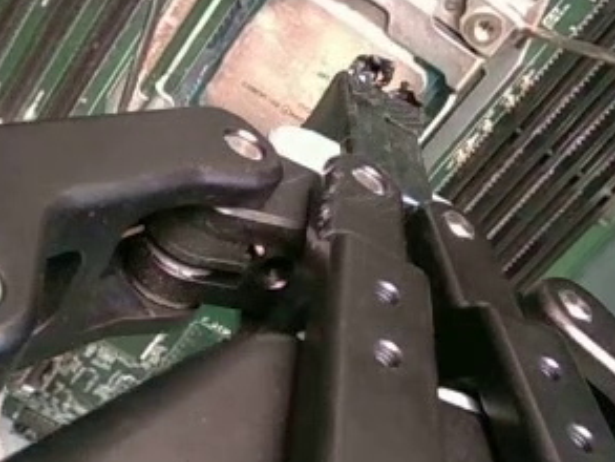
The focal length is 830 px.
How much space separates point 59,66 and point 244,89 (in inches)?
1.75

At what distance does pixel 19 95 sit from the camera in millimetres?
197

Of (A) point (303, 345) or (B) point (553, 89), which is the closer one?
(A) point (303, 345)

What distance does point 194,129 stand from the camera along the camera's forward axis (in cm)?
11.0

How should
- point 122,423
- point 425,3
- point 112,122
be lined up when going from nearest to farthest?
point 122,423 → point 112,122 → point 425,3

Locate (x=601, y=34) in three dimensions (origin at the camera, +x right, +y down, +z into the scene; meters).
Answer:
(0.068, -0.045, 0.189)

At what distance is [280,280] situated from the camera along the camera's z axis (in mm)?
118

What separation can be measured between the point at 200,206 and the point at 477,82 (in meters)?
0.109

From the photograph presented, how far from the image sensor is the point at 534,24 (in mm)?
189

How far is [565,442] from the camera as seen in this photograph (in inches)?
3.38

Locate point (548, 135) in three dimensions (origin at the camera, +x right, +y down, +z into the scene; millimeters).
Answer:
(60, -24, 204)

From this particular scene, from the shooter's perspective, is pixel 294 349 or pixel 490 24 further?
pixel 490 24

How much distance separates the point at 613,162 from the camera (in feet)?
0.686

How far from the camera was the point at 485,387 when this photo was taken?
0.097 m

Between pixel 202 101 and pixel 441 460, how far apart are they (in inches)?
5.25

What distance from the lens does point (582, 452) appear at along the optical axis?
0.086 m

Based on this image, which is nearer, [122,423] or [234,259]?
[122,423]

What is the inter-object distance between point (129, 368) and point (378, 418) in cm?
18.0

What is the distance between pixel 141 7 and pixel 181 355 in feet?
0.339

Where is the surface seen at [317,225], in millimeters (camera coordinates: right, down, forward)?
(1, -1, 114)

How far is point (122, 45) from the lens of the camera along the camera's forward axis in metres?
0.192

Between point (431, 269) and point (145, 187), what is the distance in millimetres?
43

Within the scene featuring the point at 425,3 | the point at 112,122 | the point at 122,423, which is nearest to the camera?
the point at 122,423
